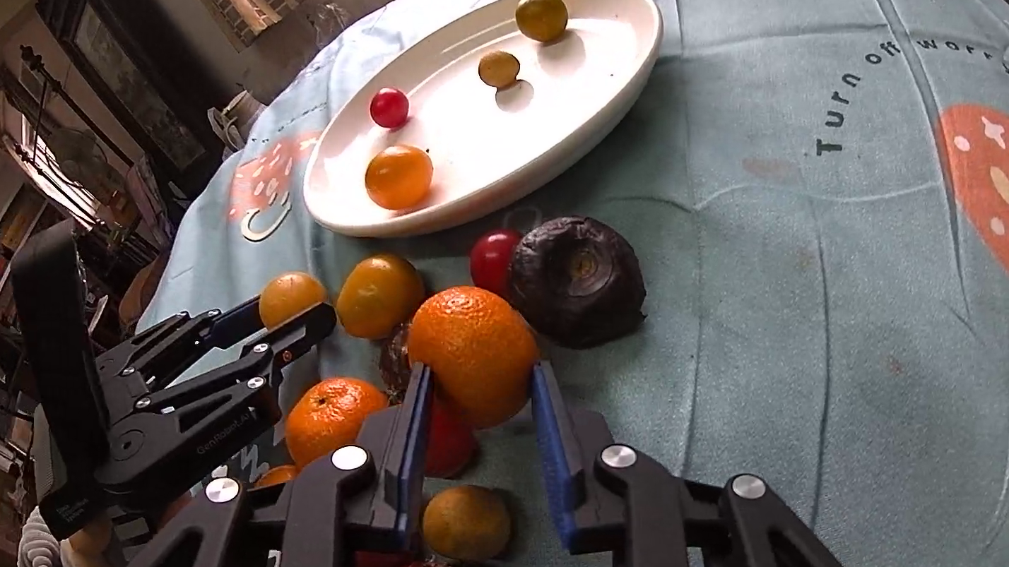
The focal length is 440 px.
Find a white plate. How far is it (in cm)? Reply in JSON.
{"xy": [493, 144], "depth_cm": 24.2}
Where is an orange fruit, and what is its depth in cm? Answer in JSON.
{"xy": [478, 348], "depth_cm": 11.8}
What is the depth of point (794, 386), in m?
0.101
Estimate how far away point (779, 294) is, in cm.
11.8
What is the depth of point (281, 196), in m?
0.363
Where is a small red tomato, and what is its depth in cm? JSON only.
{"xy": [490, 259], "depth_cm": 16.5}
